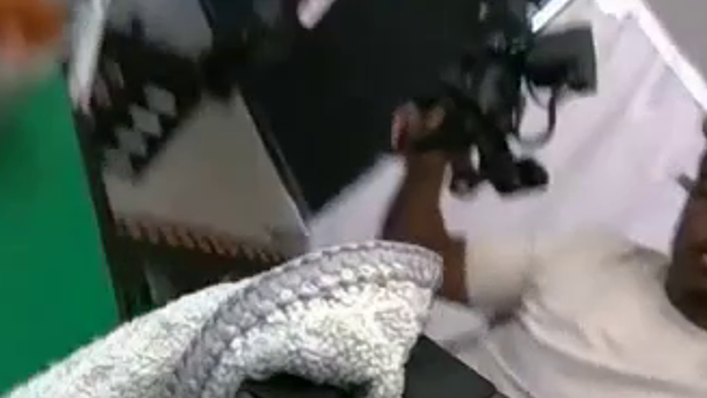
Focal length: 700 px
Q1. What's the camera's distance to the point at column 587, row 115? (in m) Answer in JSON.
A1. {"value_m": 2.074}

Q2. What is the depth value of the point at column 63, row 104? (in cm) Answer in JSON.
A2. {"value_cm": 74.8}

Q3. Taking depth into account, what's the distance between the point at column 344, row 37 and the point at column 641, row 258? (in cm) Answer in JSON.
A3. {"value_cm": 194.4}

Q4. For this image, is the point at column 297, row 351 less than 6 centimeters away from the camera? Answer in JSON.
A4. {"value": false}

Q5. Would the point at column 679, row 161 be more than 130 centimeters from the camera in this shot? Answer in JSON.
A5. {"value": true}

